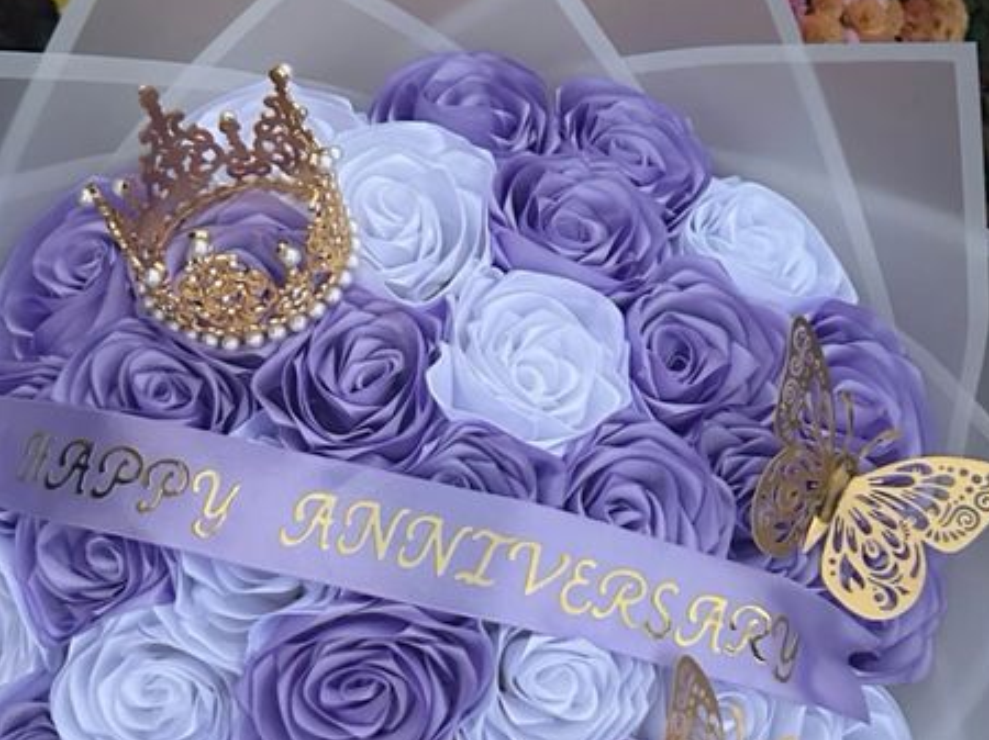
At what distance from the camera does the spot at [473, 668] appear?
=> 63.1 cm
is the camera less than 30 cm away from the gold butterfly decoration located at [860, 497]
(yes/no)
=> no
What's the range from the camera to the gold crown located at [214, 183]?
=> 66.1 cm
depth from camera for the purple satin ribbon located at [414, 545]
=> 63.1 cm
